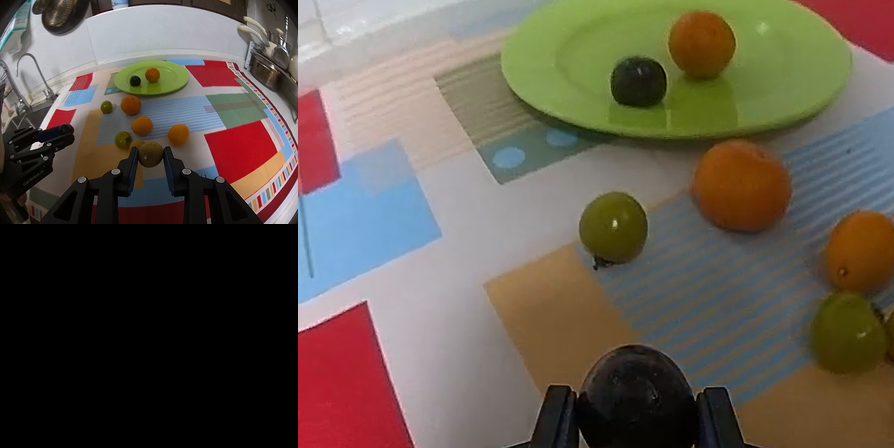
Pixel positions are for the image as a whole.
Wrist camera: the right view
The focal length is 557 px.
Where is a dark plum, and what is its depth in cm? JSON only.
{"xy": [635, 411], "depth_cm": 10.5}
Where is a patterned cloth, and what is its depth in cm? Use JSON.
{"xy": [308, 427], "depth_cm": 17.5}
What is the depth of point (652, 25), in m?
0.366
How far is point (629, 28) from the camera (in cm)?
36.4
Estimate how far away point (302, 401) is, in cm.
18.2
